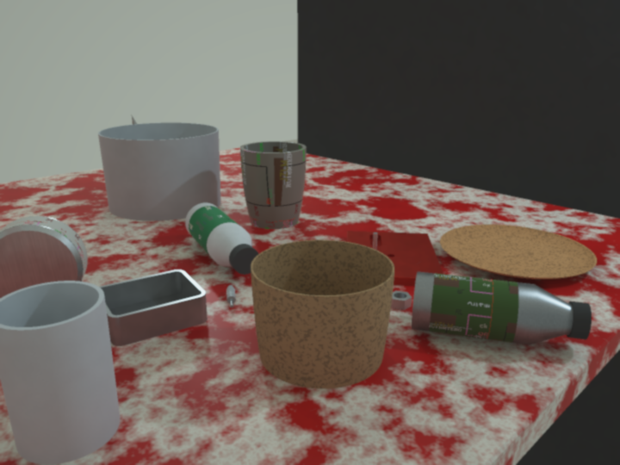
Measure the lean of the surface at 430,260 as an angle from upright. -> 90 degrees
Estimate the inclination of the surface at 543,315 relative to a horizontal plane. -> 65 degrees
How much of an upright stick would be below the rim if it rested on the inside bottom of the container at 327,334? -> 2.9 inches
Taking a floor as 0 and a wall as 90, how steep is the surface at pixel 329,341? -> 86 degrees
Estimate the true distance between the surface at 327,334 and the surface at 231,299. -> 6.6 inches
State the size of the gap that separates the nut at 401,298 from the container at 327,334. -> 2.0 inches
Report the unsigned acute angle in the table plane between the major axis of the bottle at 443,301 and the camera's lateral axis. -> 15 degrees
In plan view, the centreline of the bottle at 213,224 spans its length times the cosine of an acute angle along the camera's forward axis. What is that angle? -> 28 degrees
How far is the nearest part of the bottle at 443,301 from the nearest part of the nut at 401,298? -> 0.5 inches
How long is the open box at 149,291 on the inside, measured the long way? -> 3.1 inches
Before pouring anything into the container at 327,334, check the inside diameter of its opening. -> 4.2 inches
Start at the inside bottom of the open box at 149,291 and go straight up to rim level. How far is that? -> 0.9 inches
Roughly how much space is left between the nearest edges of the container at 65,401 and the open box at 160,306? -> 2.7 inches
